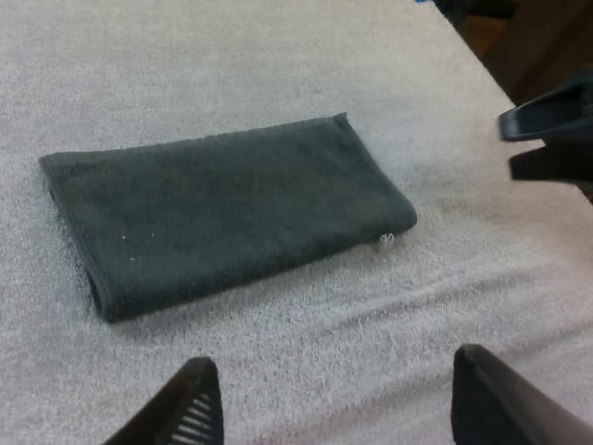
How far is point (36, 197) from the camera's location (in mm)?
394

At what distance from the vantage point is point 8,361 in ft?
1.069

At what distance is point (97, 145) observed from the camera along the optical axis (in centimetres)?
44.2

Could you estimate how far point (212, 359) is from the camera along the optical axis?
37.0cm

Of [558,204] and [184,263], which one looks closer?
[184,263]

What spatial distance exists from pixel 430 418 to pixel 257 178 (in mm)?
229

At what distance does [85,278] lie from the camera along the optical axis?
373 mm

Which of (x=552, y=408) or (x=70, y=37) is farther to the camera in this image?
(x=70, y=37)

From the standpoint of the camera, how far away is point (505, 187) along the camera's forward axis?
0.608 m

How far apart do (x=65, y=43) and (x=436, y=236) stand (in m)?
0.371

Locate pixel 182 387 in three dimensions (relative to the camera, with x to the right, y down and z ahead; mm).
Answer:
(-22, 27, 100)

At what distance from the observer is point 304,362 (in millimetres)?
393

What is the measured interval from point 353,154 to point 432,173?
0.347 feet

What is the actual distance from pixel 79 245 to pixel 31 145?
0.100m

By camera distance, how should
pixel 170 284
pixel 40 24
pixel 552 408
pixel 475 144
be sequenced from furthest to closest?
1. pixel 475 144
2. pixel 40 24
3. pixel 170 284
4. pixel 552 408

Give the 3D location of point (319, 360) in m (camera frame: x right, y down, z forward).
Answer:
(0.007, 0.090, 0.399)

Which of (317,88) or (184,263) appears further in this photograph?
(317,88)

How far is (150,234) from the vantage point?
0.402 m

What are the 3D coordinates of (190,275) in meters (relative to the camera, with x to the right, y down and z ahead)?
(-0.083, 0.030, 0.395)

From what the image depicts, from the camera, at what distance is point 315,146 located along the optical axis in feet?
1.686

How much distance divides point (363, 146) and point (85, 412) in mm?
329

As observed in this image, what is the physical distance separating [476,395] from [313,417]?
0.960ft

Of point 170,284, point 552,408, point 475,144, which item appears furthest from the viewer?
point 475,144
